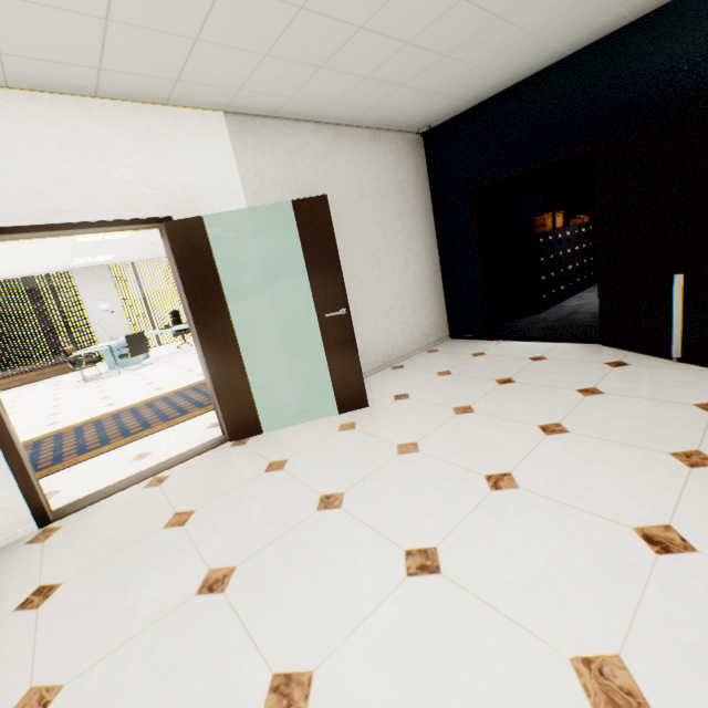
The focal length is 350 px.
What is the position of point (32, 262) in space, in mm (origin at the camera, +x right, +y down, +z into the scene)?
(-7844, -2228, 8641)

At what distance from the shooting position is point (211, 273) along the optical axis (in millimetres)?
3117

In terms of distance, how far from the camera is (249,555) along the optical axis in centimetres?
195

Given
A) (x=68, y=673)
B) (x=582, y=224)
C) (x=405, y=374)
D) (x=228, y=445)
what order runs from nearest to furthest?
1. (x=68, y=673)
2. (x=228, y=445)
3. (x=405, y=374)
4. (x=582, y=224)

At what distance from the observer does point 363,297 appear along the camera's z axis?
4496mm

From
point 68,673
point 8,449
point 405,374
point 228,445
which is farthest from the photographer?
point 405,374

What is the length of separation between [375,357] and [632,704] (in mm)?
3812

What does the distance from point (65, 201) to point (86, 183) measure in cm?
21

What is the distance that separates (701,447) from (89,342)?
232ft

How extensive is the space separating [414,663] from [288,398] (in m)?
2.86

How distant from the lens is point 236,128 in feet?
11.0

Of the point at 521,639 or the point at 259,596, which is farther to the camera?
the point at 259,596

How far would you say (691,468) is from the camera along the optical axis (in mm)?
1938

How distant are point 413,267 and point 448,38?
2.57 m

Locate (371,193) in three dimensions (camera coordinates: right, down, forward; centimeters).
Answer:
(22, -203, 447)

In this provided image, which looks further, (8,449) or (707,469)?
(8,449)

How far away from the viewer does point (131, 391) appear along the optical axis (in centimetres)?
658

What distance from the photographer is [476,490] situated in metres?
2.10

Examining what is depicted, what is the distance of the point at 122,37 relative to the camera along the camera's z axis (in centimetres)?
214

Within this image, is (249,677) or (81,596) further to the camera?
(81,596)

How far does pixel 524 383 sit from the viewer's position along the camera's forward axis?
11.3 ft

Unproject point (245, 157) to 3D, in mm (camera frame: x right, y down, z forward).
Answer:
(-1058, -1907, 3438)

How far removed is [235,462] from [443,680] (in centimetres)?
226
